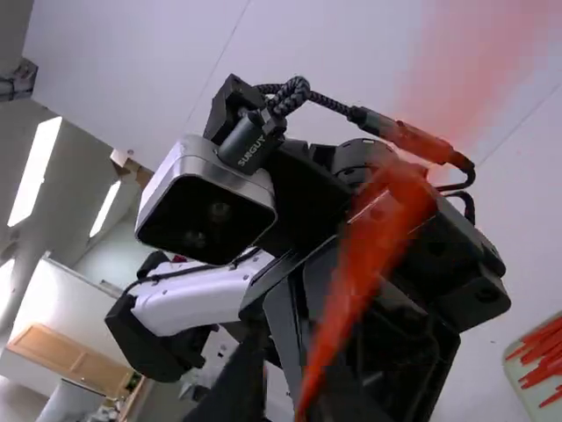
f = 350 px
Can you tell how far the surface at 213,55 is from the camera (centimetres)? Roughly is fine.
70cm or so.
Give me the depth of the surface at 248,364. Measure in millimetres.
That's 69mm.
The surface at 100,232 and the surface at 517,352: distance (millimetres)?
approx 4639mm
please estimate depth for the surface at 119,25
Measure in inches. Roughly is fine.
It's roughly 27in from the lens.
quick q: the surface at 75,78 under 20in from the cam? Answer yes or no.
No
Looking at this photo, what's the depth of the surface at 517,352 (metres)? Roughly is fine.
Depth: 0.46m.
